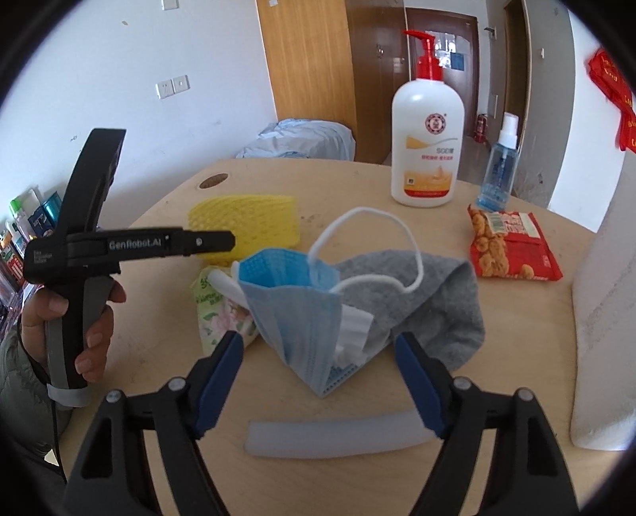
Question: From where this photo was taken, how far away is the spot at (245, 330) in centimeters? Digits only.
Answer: 15.2

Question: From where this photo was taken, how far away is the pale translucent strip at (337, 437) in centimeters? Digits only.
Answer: 11.1

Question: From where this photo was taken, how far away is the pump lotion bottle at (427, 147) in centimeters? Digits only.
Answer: 20.3

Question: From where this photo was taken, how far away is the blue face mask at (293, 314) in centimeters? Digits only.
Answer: 9.4

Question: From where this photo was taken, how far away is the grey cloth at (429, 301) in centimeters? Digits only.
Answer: 13.1

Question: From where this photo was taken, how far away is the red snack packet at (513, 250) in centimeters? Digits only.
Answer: 17.2

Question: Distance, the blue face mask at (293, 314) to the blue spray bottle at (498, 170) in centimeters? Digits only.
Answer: 27.6

